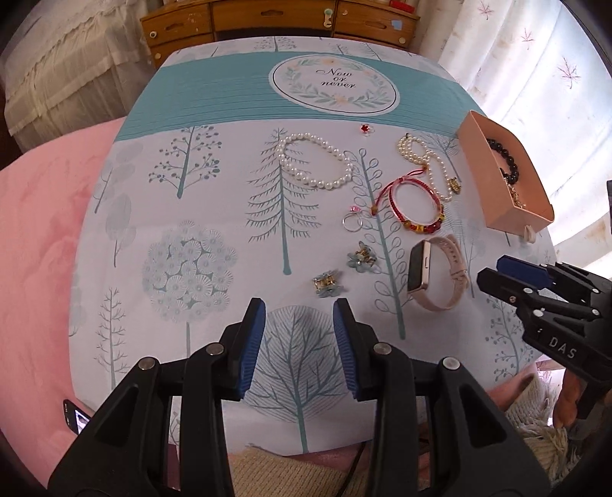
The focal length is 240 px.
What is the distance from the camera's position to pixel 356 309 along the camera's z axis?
169mm

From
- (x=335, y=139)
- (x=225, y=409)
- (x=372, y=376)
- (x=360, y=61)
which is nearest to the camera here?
(x=372, y=376)

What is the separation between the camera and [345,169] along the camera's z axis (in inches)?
8.48

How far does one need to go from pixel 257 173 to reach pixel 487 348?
0.282m

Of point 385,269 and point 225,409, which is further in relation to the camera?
point 385,269

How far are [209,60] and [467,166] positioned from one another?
457mm

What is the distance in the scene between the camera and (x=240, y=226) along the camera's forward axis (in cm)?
18.9

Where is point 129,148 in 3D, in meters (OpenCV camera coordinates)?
(-0.217, -0.117, 0.222)

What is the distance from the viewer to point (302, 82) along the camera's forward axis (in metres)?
0.281

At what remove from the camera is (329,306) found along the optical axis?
169 mm

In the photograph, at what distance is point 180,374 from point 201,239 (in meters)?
0.132

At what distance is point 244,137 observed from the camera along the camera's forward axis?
22.9 centimetres

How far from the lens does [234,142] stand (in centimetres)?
22.5

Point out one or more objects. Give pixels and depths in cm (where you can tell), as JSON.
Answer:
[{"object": "white pearl bracelet", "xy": [315, 161]}, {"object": "silver ring", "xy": [352, 221]}, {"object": "pink smartwatch", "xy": [436, 273], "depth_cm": 18.3}, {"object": "red cord bracelet", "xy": [414, 204]}, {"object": "tiny red charm", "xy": [365, 129], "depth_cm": 23.5}, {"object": "wooden drawer chest", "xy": [275, 19]}]

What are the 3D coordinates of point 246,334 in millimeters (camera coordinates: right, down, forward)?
(-22, 38, 88)

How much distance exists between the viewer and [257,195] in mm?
201

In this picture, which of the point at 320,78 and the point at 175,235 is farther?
the point at 320,78

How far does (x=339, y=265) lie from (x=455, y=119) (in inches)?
13.05
